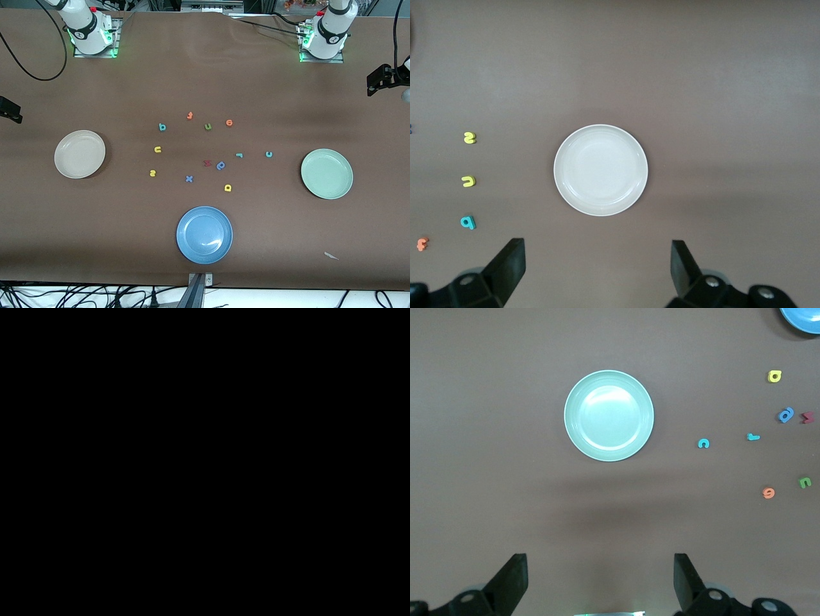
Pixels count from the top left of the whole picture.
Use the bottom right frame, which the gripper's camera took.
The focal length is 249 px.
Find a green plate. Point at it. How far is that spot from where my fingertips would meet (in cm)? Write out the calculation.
Where the fingertips would meet: pixel (601, 558), depth ≈ 16.4 cm
Green plate: pixel (608, 415), depth ≈ 56.2 cm
Ahead = object depth − fingertip depth = 56.2 − 16.4 = 39.8 cm
Right of the fingertips ≈ -0.9 cm
Down from the fingertips ≈ -17.4 cm
Total distance = √(ahead² + right² + down²) = √(39.8² + (-0.9)² + (-17.4)²) = 43.4 cm
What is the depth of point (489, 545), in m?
0.63
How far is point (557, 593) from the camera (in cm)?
65.3
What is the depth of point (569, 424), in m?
0.55
